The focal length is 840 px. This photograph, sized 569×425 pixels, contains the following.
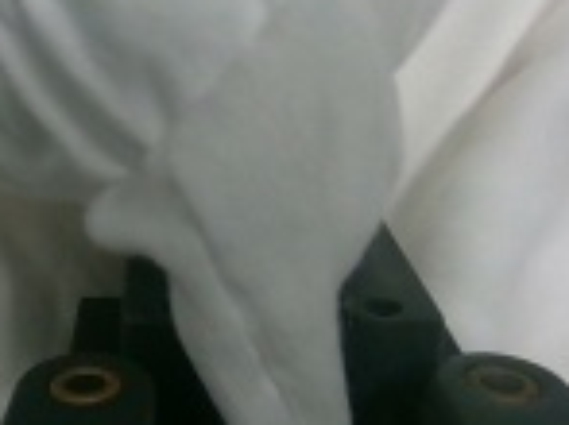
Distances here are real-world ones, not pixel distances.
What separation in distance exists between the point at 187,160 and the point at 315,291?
0.018m

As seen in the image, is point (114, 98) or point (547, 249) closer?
point (114, 98)

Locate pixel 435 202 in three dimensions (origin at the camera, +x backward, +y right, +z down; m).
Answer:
(-0.129, 0.022, -0.001)

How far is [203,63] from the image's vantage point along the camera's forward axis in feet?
0.278

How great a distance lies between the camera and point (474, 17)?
14.8 centimetres

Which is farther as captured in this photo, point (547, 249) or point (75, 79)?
point (547, 249)

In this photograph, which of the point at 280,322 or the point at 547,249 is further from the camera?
the point at 547,249

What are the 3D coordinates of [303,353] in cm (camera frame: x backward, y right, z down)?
(-7.9, 0.2, 1.3)

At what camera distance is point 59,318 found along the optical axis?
11.6 centimetres

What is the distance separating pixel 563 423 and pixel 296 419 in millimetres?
22

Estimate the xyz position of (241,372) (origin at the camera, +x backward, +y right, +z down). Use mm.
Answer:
(-78, -4, 15)

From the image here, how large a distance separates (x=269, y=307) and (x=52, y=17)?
36mm

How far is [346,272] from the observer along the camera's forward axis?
0.086 metres

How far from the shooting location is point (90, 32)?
83 mm

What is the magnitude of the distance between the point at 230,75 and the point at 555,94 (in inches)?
2.68

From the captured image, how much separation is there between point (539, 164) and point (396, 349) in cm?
6.2

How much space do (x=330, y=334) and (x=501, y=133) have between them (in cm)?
6.4

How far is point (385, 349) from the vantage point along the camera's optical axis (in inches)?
3.09

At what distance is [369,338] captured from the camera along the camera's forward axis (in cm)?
7.8

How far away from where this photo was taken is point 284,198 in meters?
0.085

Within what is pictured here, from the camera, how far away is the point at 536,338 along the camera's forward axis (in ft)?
0.412
